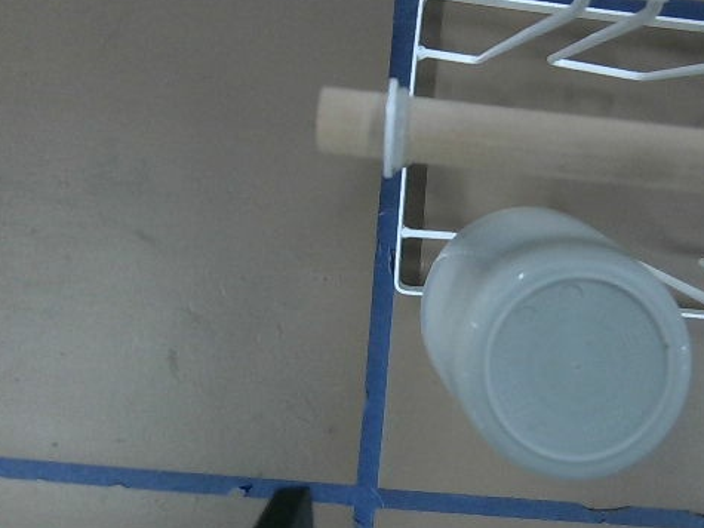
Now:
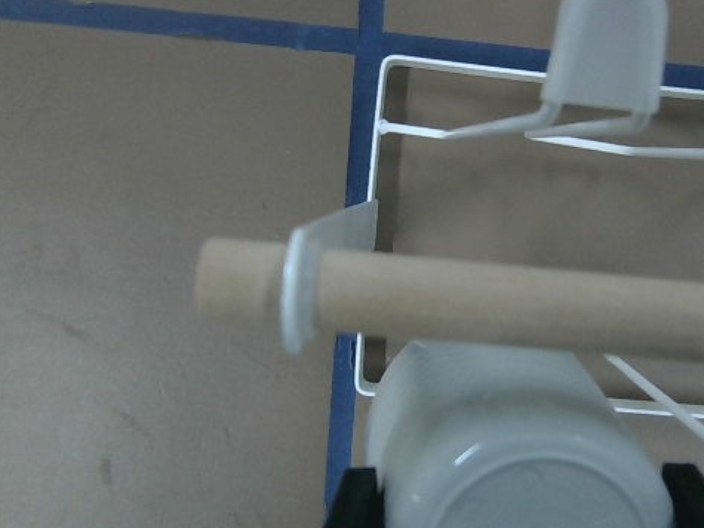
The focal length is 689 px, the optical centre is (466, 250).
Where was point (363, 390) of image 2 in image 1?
[402, 289]
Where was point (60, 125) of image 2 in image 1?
[131, 50]
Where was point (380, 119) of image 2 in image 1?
[418, 45]
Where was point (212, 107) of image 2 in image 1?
[268, 35]
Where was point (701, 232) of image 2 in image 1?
out of view
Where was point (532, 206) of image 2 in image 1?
hidden
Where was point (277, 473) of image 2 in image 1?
[324, 365]
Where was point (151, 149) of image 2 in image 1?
[213, 72]
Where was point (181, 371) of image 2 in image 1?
[239, 273]
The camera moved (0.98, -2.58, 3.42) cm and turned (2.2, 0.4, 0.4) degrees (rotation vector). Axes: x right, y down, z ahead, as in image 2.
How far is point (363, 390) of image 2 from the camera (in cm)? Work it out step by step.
Match in image 1: (402, 289)
Lens distortion: small
Corrected for the turn = (402, 289) rotated by (-2.2, -0.4, -0.4) degrees = (397, 316)
Parallax in y = 316 - 390 = -74 px
Pixels from centre = 316 - 250 = 66 px
Depth = (focal length × move down - pixels from centre × move ahead) / parallax = (689 × (-2.58) - 66 × 3.42) / (-74) = (-1777.62 - 225.72) / (-74) = -2003.34 / (-74) = 27.1 cm
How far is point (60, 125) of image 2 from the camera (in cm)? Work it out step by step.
Match in image 1: (131, 50)
Lens distortion: small
Corrected for the turn = (131, 50) rotated by (-2.2, -0.4, -0.4) degrees = (127, 80)
Parallax in x = 127 - 60 = 67 px
Pixels from centre = 127 - 466 = -339 px
Depth = (focal length × move right - pixels from centre × move ahead) / parallax = (689 × 0.98 - (-339) × 3.42) / 67 = (675.22 - (-1159.38)) / 67 = 1834.6 / 67 = 27.4 cm
